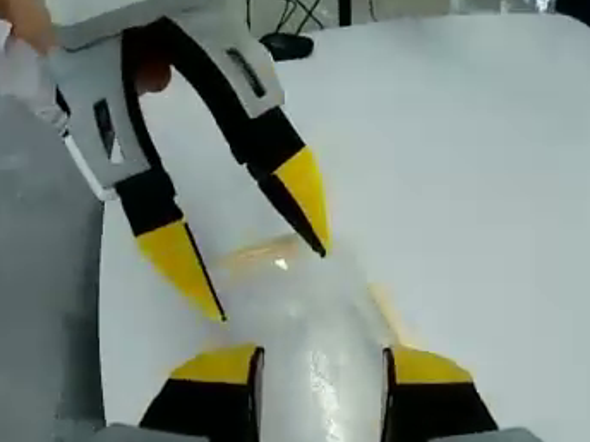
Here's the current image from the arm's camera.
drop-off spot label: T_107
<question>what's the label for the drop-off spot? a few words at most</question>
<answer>T_107</answer>
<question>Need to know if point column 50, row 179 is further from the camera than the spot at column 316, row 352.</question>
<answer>Yes</answer>
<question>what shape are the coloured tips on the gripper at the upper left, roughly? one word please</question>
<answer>triangular</answer>
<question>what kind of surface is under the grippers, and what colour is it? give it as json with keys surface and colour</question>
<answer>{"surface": "table", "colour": "white"}</answer>
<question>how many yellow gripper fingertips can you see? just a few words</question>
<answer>four yellow tips</answer>
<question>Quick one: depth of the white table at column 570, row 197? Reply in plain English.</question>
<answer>The camera is 31.9 cm from the white table at column 570, row 197.</answer>
